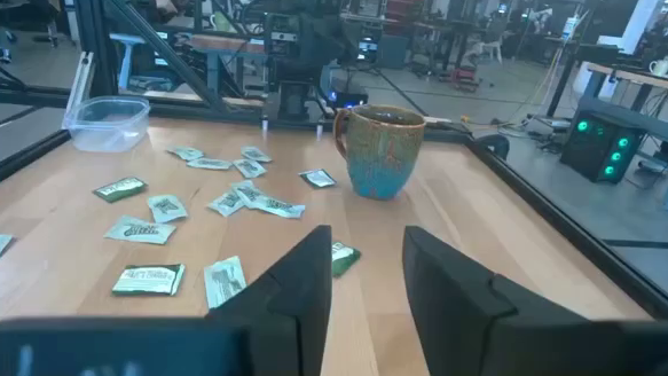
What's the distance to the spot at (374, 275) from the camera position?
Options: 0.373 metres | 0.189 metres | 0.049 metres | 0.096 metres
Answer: 0.373 metres
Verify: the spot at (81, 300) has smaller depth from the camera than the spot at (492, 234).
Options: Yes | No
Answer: Yes
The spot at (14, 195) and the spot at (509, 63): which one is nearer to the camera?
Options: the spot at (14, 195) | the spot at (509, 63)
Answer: the spot at (14, 195)
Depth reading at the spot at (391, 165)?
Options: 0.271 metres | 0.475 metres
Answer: 0.475 metres
